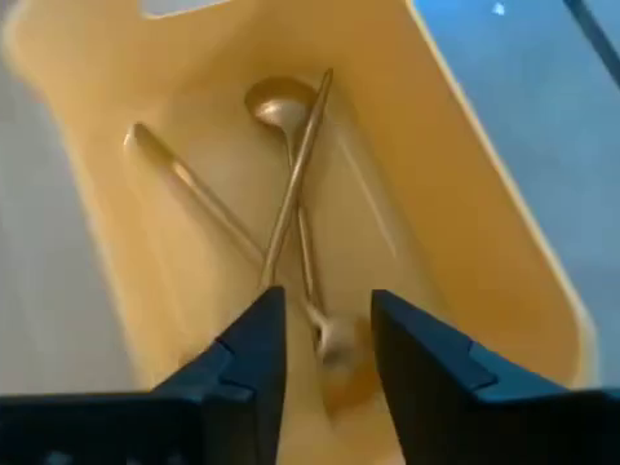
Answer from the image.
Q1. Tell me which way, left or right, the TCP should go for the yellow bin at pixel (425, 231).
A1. right

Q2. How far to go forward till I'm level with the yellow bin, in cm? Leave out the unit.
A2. 9.7

